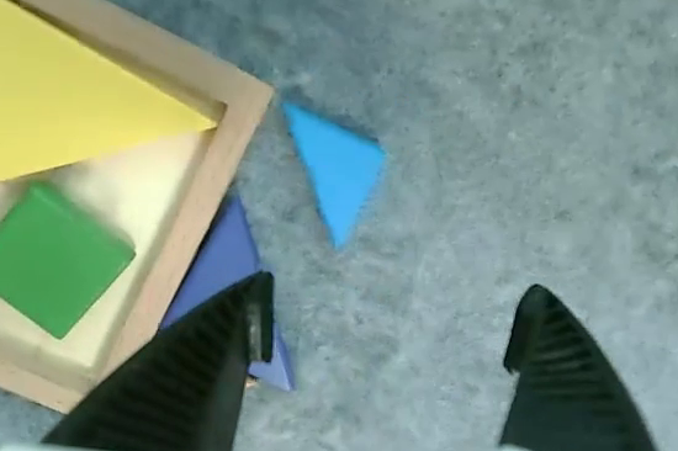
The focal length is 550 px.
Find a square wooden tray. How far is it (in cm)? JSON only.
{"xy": [160, 190], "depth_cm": 16.7}
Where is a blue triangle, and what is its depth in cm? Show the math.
Position in the image: (343, 160)
Opposite edges: (309, 176), (381, 149)
Span in pixels = √((381 - 309)² + (176 - 149)²) = 77 px
Real span ≈ 2.2 cm
Distance from the camera = focal length · real span / span in pixels = 550 · 2.2 / 77 = 15.7 cm
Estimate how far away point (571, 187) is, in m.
0.175
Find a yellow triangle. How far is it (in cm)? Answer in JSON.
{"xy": [40, 101], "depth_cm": 15.3}
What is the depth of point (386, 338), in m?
0.182
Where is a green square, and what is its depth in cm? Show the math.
Position in the image: (47, 259)
Opposite edges: (0, 222), (97, 296)
Span in pixels = √((97 - 0)² + (296 - 222)²) = 122 px
Real span ≈ 3.4 cm
Distance from the camera = focal length · real span / span in pixels = 550 · 3.4 / 122 = 15.3 cm
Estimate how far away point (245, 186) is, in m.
0.170
